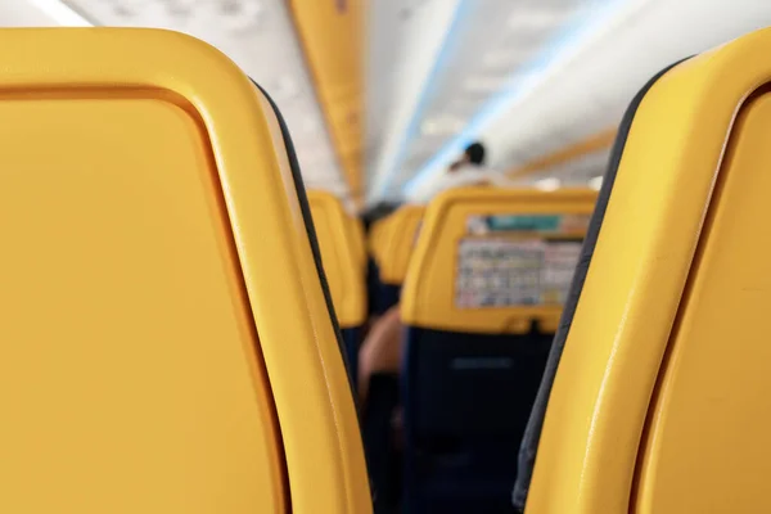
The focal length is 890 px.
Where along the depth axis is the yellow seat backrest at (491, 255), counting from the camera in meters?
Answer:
The estimated depth of the yellow seat backrest at (491, 255) from the camera is 1.89 m.
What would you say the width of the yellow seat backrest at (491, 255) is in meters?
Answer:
The yellow seat backrest at (491, 255) has a width of 0.45 m.
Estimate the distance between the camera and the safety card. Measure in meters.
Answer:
In this image, the depth of the safety card is roughly 1.88 m.
